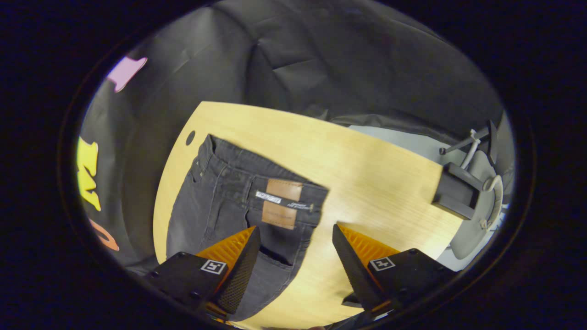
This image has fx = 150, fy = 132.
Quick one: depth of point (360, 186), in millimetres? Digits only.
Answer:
161
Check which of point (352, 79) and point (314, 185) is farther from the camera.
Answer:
point (352, 79)
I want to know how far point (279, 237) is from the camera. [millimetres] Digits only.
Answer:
178
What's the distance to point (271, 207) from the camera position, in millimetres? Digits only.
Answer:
193
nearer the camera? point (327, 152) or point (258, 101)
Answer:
point (327, 152)
